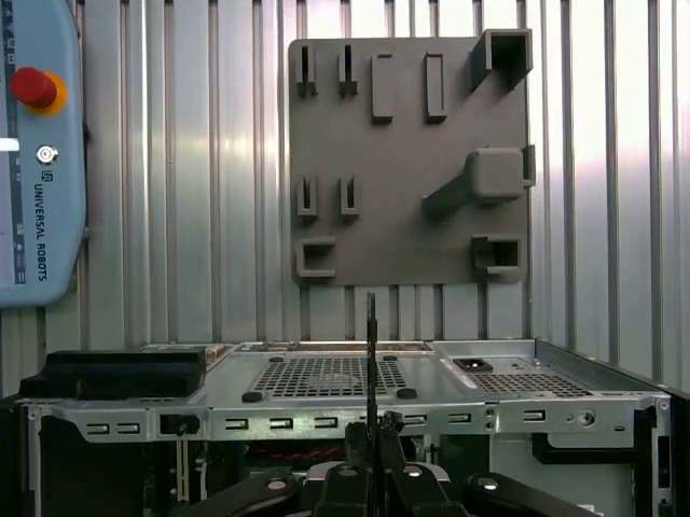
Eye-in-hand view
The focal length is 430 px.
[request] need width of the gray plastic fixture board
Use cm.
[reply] 20.0
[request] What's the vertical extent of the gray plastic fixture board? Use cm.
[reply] 14.3
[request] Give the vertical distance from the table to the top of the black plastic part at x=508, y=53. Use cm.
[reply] 4.4
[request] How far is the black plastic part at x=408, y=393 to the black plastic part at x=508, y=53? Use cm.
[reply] 30.2
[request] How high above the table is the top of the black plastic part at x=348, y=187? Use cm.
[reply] 2.9
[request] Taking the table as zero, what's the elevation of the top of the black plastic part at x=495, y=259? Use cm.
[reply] 4.2
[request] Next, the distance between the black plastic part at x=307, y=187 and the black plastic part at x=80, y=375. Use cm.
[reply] 21.3
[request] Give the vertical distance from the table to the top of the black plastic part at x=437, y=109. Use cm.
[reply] 1.8
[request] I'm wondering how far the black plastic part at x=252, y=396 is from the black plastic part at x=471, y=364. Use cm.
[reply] 18.8
